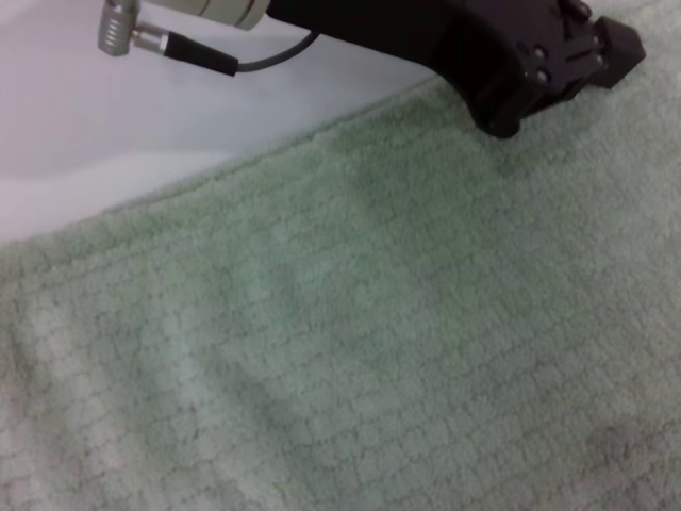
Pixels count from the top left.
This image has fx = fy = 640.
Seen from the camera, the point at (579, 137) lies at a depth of twenty-six centimetres.
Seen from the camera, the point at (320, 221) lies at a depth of twenty-five centimetres.
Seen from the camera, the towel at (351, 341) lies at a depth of twenty-three centimetres.
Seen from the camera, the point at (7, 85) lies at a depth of twenty-eight centimetres.
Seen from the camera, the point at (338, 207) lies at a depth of twenty-five centimetres.
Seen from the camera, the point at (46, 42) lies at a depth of twenty-nine centimetres.
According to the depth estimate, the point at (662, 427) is twenty-one centimetres from the camera.
